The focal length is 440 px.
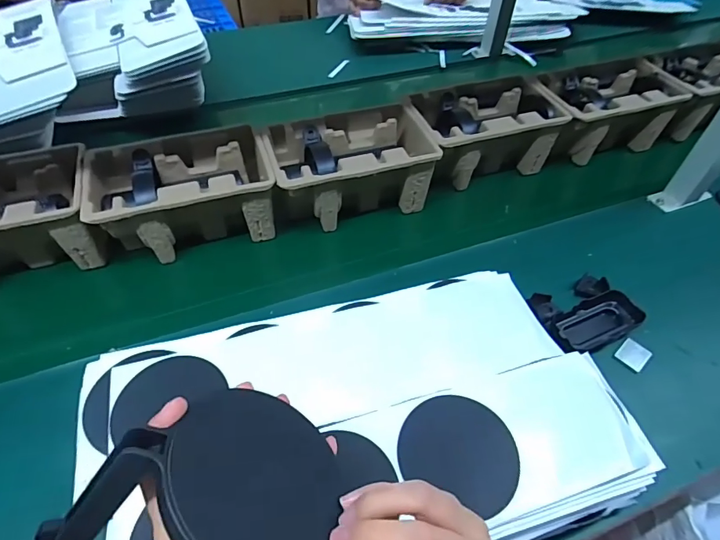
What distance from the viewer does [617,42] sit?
116.8 centimetres

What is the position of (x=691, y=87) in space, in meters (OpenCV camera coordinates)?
(0.552, -0.303, 0.733)

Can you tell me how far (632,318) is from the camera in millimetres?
531

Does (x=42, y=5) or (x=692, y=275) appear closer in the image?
(x=692, y=275)

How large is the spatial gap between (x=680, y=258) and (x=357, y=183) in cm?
47.2

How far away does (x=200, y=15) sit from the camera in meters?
1.357

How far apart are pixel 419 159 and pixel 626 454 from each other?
15.54 inches

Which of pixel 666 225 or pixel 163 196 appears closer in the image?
pixel 163 196

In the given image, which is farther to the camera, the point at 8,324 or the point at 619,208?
the point at 619,208

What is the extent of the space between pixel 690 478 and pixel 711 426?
2.22 inches

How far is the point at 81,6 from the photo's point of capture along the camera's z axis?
0.965 meters

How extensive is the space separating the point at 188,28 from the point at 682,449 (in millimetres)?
980

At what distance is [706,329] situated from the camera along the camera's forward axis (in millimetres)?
591

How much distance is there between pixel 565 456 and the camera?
0.367 metres

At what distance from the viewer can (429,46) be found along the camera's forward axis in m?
1.032

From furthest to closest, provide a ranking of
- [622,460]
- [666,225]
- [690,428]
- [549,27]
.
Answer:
[549,27], [666,225], [690,428], [622,460]

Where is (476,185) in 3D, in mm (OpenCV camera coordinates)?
(193, -141, 733)

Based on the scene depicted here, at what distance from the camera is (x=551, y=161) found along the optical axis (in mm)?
760

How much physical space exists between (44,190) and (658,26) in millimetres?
1372

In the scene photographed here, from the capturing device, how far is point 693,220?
649mm

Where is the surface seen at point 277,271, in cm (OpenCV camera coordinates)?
(-12.5, 0.2, 66.9)

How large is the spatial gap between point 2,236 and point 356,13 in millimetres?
907

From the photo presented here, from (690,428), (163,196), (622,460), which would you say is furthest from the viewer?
(163,196)
